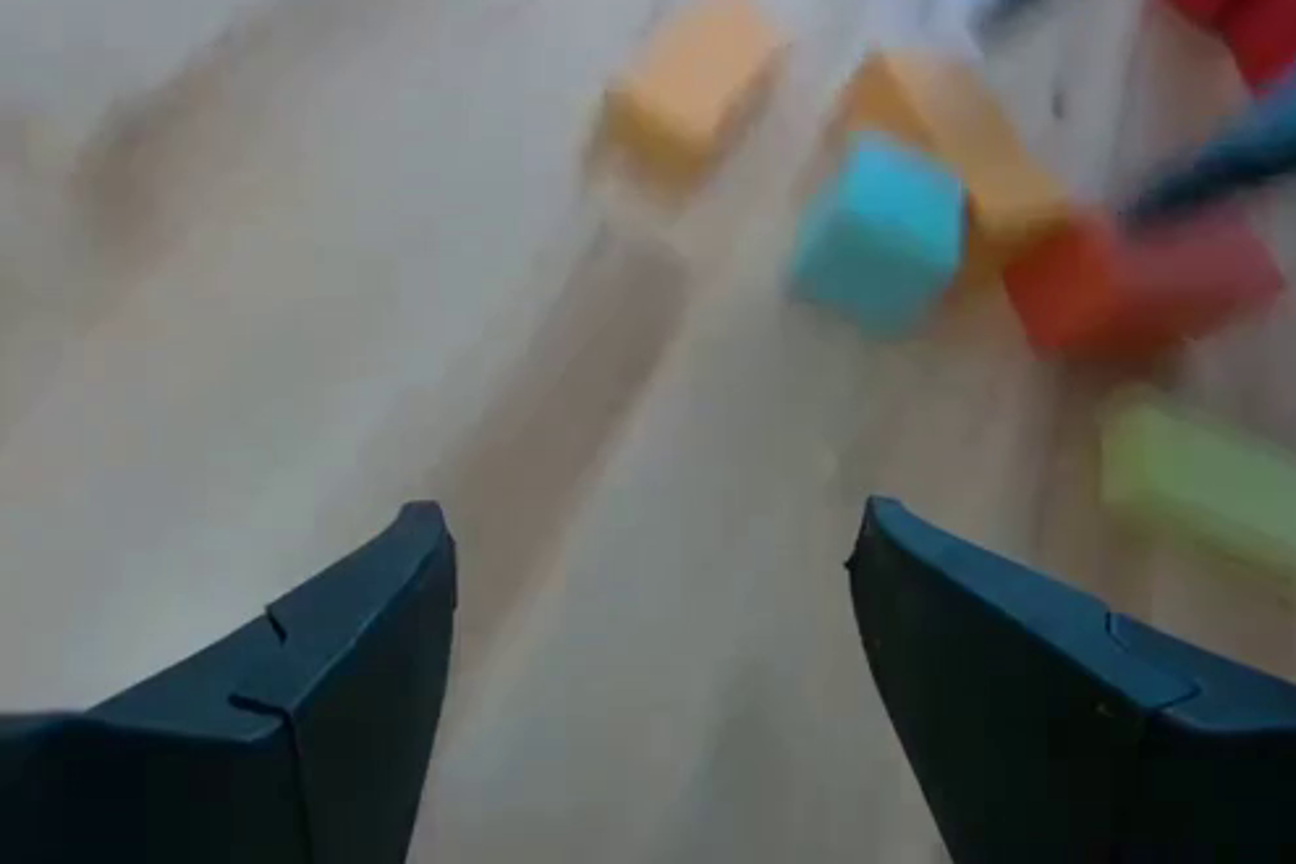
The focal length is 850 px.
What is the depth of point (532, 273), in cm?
19.5
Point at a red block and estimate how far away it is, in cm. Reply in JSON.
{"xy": [1116, 299], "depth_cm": 21.3}
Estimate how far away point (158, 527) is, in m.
0.149
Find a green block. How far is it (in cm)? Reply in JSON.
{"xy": [1203, 483], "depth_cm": 20.1}
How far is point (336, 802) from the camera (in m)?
0.067
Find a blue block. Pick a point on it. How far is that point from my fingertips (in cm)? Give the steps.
Where the fingertips would meet: at (651, 549), depth: about 11.0 cm
Blue block: at (883, 231), depth: about 19.2 cm
Ahead = object depth - fingertip depth = 19.2 - 11.0 = 8.2 cm
Right of the fingertips: about 6.0 cm
Down from the fingertips: about -5.7 cm
Distance = sqrt(ahead^2 + right^2 + down^2) = sqrt(8.2^2 + 6.0^2 + (-5.7)^2) = 11.7 cm
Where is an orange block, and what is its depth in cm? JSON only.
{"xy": [684, 100], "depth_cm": 21.2}
